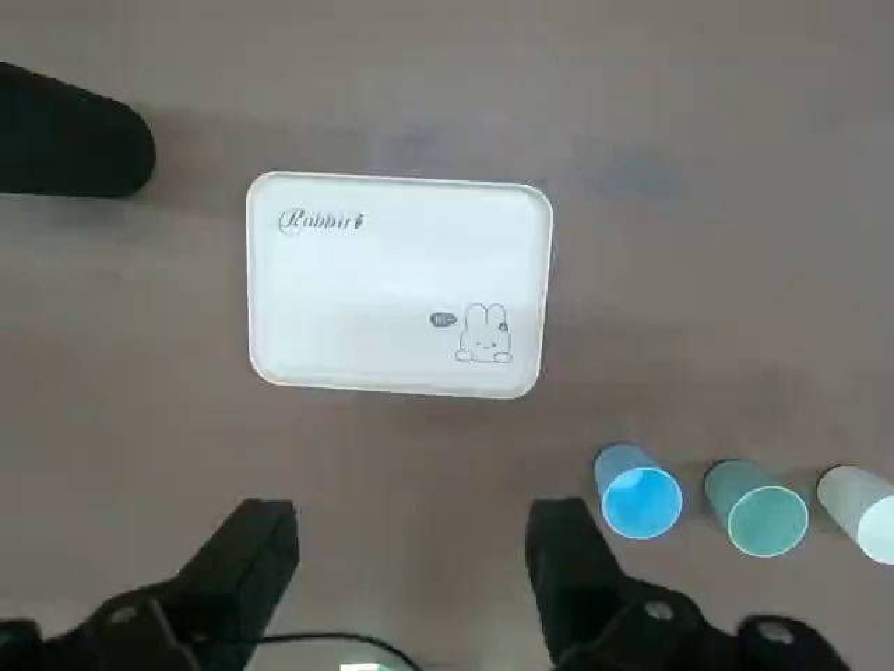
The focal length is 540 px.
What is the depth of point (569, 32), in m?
0.51
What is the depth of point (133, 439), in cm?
60.9
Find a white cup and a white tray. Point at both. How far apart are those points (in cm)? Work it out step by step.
White cup: at (858, 510), depth ≈ 52.2 cm
White tray: at (401, 285), depth ≈ 56.2 cm
Offset across the image ≈ 50.1 cm
Depth offset = 56.2 - 52.2 = 4.0 cm
Distance = √(offset across the image² + depth offset²) = √(50.1² + 4.0²) = 50.3 cm
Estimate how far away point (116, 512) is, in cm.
63.0
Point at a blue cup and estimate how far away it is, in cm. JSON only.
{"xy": [640, 492], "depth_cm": 57.7}
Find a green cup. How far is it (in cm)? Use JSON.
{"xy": [756, 510], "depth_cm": 55.6}
